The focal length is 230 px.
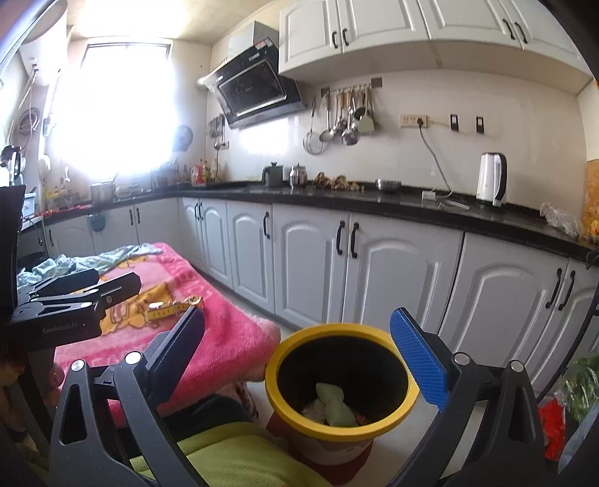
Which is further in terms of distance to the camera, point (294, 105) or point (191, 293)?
point (294, 105)

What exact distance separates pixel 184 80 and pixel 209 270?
226.5 cm

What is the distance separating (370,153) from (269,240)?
76.2 centimetres

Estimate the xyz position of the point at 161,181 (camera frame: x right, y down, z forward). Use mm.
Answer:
(-1420, -675, 2021)

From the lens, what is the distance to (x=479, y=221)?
47.7cm

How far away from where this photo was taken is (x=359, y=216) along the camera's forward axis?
75.5 cm

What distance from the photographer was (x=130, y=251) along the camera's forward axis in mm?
745

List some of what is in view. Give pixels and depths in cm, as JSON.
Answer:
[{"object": "yellow-rimmed bin", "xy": [343, 378], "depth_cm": 48.2}]

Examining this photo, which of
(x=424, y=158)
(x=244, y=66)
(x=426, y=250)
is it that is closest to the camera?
(x=426, y=250)

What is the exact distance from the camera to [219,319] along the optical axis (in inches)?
15.45

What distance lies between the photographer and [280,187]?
1.38 meters

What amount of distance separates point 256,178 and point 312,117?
29.22 inches

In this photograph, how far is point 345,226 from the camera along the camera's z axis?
80.1 cm

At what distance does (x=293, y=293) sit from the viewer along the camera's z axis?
42.39 inches

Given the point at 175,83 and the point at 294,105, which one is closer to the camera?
the point at 294,105

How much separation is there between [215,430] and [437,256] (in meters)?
0.69

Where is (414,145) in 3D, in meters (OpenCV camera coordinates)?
(0.623, -0.537, 1.025)

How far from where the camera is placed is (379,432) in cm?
22.1
